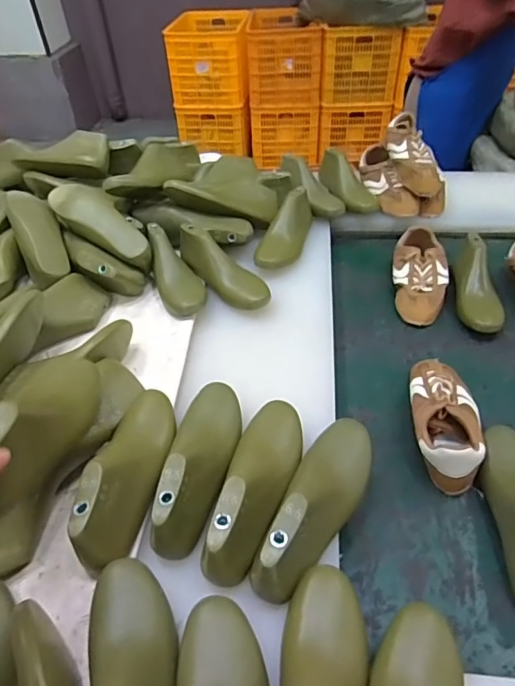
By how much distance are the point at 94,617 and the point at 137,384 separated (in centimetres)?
31.6

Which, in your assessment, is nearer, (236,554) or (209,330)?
(236,554)

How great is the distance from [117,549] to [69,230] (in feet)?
2.083

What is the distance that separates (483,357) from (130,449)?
1.921 ft

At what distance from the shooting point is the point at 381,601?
0.517 m

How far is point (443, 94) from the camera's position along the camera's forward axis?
137.5 centimetres

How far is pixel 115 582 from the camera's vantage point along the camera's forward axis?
0.473m

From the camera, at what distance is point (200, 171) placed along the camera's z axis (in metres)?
1.061

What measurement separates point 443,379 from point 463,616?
1.038 ft

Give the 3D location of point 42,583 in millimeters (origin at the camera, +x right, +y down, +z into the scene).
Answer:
(-234, 263, 506)

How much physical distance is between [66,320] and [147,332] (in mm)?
129

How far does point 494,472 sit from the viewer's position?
600 mm

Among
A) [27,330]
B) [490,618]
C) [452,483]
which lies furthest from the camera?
[27,330]

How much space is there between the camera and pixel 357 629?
1.421ft

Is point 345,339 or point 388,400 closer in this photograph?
point 388,400

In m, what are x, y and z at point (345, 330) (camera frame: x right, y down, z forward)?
(0.158, -0.021, 0.862)

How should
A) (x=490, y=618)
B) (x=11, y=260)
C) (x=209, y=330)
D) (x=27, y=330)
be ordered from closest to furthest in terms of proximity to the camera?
(x=490, y=618)
(x=27, y=330)
(x=209, y=330)
(x=11, y=260)

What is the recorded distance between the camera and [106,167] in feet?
3.170

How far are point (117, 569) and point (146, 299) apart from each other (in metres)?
0.503

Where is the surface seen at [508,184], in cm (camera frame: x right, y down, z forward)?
(65.5, -41.2, 127.4)

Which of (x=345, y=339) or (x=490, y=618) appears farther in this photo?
(x=345, y=339)

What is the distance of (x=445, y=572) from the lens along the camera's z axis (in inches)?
21.30

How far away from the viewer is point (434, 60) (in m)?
1.360
